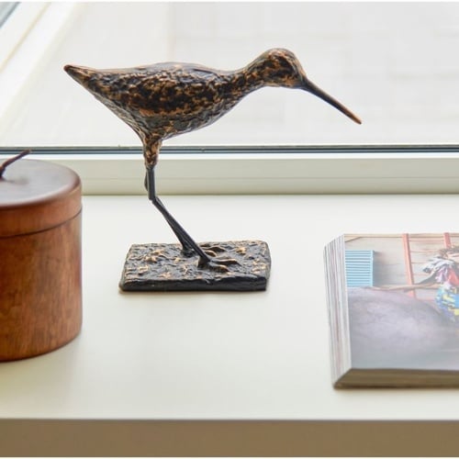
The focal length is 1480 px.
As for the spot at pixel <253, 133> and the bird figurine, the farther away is the spot at pixel <253, 133>.
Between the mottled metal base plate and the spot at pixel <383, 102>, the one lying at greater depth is the spot at pixel <383, 102>.
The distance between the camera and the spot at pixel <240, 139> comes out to 5 ft.
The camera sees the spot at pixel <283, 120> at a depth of 5 ft.
